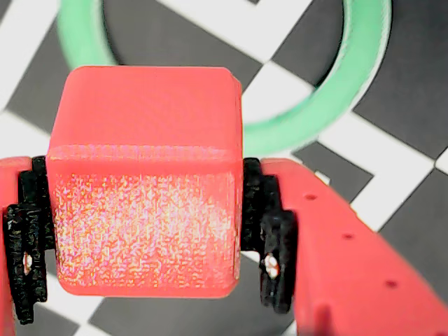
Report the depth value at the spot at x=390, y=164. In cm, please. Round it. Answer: 27 centimetres
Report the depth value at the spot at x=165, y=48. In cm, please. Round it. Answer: 26 centimetres
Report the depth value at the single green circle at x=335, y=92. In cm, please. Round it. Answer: 26 centimetres
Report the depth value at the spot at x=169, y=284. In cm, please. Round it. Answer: 11 centimetres
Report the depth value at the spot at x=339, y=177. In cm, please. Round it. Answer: 28 centimetres
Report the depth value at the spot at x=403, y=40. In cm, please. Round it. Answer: 25 centimetres
